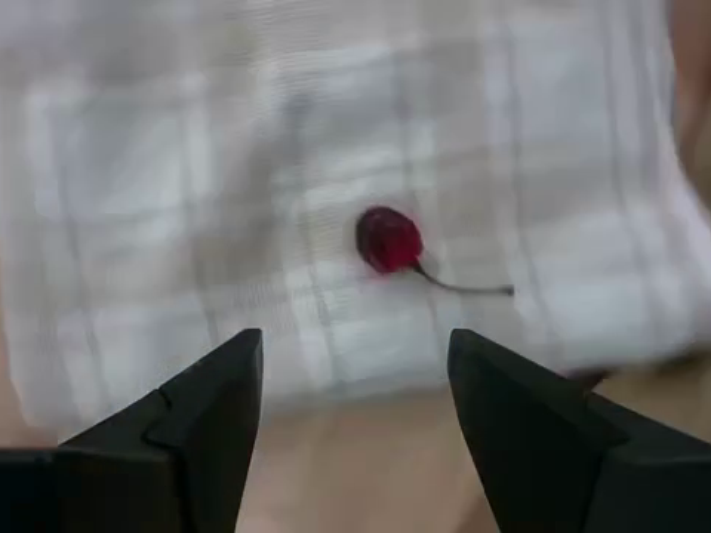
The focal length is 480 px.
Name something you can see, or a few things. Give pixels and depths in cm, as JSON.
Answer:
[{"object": "red cherry", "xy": [388, 239], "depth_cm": 15.7}]

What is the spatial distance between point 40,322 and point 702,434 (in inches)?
9.74

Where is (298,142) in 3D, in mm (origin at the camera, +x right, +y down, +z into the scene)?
(-20, -42, 163)

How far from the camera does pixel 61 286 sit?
5.78 inches

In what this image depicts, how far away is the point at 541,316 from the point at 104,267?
0.150 meters

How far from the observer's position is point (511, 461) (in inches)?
3.17

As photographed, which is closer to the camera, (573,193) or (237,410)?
(237,410)

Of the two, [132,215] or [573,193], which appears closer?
[132,215]

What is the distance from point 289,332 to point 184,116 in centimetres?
8.1

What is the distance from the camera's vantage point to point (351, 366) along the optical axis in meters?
0.165

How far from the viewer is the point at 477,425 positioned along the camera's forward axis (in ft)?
0.304

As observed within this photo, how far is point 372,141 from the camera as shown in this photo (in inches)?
6.58

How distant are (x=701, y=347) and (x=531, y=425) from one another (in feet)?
0.487

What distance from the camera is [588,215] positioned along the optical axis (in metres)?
0.178

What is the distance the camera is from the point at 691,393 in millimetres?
196

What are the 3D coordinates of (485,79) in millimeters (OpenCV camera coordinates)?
(45, -66, 171)

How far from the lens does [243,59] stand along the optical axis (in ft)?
0.526
